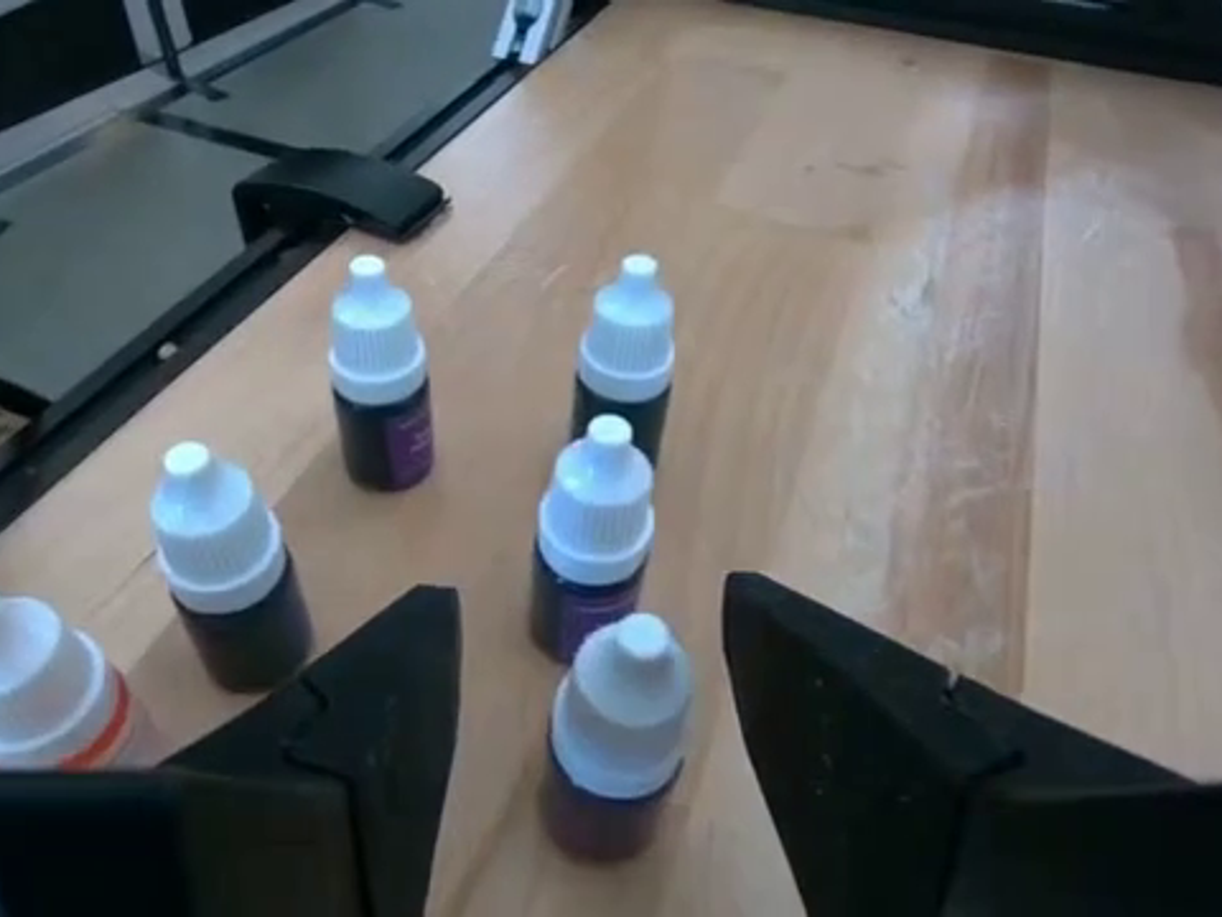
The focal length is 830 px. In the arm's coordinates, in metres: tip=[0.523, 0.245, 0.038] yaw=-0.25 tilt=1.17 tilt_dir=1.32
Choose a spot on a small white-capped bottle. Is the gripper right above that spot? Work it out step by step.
Small white-capped bottle: at (617, 734)
Spot straight below the gripper: (580, 736)
Gap right in the picture ≈ 0.002 m
Gap up in the picture ≈ -0.019 m
Picture right, in the arm's axes = (cos(yaw), sin(yaw)) = (cos(-0.25), sin(-0.25)) = (0.969, -0.247)
Picture up, in the arm's axes = (-sin(yaw), cos(yaw)) = (0.247, 0.969)
Move = gap right × picture right + gap up × picture up = 0.002 × (0.969, -0.247) + (-0.019) × (0.247, 0.969) = (-0.003, -0.019) m
Target = tip + move = (0.523, 0.245) + (-0.003, -0.019) = (0.520, 0.226) m
Distance to move = √((-0.003)² + (-0.019)²) = 0.019 m
Lined up (within 0.02 m)? 0.019 < 0.02, so yes
